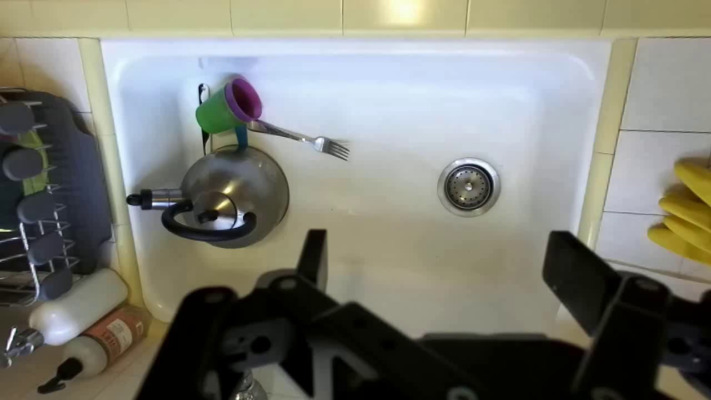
Can you estimate how wide the green-and-purple cup actually is?
A) 0.07 m
B) 0.04 m
-> A
Find the true width of the drain near [467, 185].
A) 0.04 m
B) 0.11 m
C) 0.17 m
D) 0.07 m
-> B
Estimate the camera's range to the dish rack.
A) 1.11 m
B) 0.68 m
C) 0.42 m
D) 0.26 m
-> B
